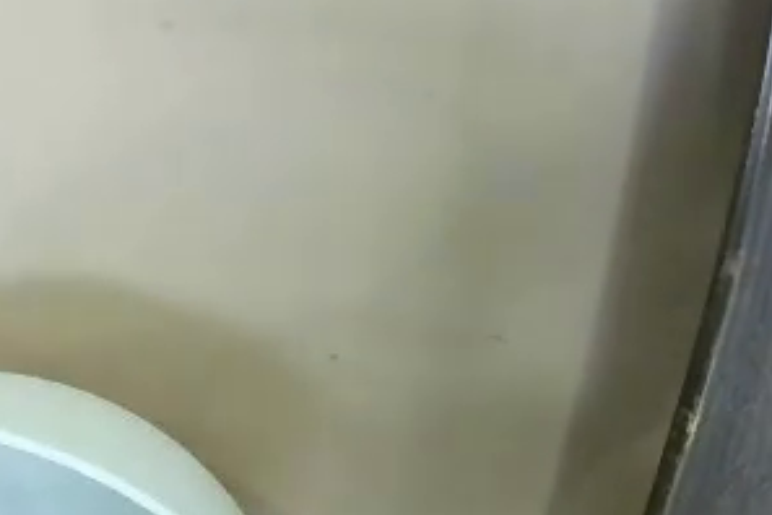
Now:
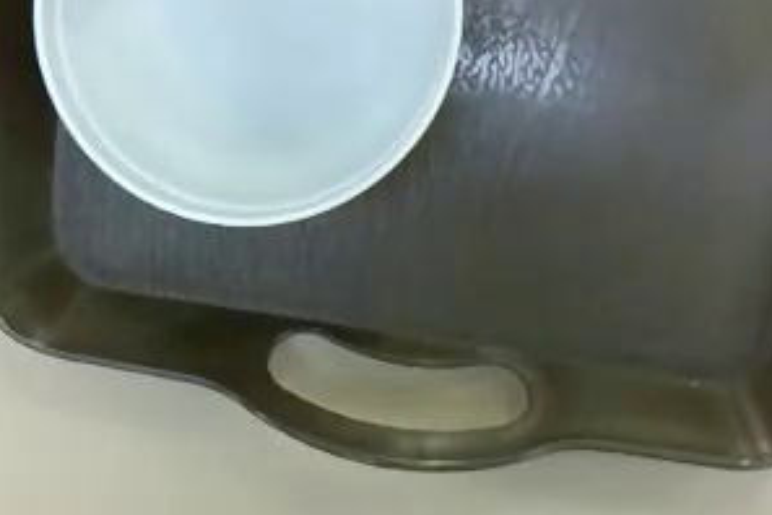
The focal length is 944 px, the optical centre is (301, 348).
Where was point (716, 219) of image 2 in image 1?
out of view
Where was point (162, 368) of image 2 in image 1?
out of view
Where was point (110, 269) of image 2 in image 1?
out of view
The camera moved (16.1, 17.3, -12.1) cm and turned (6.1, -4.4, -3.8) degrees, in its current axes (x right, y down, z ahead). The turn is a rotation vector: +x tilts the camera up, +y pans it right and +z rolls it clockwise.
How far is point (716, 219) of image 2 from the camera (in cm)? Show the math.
Same point in image 1: out of view, so can't triangulate
Depth by eye ≈ 28.2 cm
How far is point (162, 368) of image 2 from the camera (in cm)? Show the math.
Same point in image 1: out of view, so can't triangulate
Depth by eye ≈ 29.9 cm
